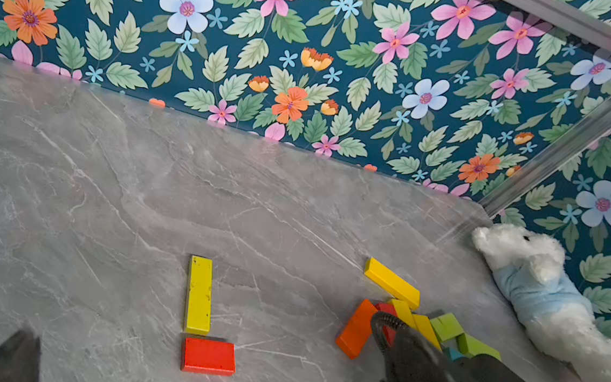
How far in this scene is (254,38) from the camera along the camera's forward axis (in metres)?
0.600

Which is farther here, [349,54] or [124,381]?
[349,54]

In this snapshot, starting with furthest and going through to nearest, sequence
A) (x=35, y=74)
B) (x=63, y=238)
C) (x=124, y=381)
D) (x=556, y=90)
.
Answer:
1. (x=556, y=90)
2. (x=35, y=74)
3. (x=63, y=238)
4. (x=124, y=381)

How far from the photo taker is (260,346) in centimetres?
47.2

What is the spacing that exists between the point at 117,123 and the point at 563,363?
33.88 inches

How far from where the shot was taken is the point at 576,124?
2.867 ft

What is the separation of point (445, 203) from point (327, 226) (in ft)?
1.254

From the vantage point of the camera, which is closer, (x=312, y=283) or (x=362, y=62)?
(x=312, y=283)

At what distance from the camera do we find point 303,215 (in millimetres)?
663

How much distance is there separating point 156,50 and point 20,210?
0.329 meters

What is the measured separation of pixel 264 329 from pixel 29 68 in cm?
55.4

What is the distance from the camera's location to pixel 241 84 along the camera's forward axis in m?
0.661

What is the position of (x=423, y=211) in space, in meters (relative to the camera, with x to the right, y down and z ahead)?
(0.242, 0.035, 0.869)

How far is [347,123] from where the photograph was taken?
0.773m

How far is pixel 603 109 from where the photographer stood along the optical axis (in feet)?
2.752

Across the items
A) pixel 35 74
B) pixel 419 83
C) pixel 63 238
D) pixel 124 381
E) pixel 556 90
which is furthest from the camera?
pixel 556 90

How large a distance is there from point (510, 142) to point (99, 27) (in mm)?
861

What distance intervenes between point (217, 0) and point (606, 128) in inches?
30.70

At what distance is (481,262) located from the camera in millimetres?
854

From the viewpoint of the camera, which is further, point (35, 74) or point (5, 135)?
point (35, 74)

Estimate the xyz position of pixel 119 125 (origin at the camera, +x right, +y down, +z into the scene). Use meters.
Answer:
(-0.316, -0.102, 0.558)

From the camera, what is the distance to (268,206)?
62.9 cm

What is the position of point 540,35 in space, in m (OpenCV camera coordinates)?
(0.394, -0.257, 0.704)
